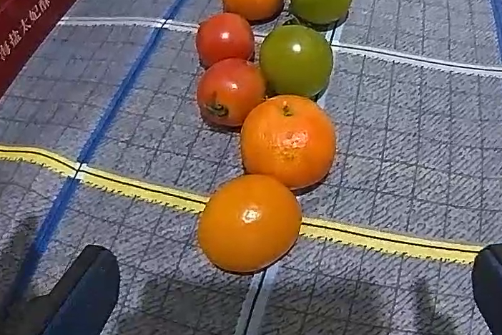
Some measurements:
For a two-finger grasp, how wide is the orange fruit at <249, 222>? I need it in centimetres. 3.9 centimetres
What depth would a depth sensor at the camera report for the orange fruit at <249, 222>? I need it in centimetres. 15.0 centimetres
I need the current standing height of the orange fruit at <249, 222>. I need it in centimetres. 3.0 centimetres
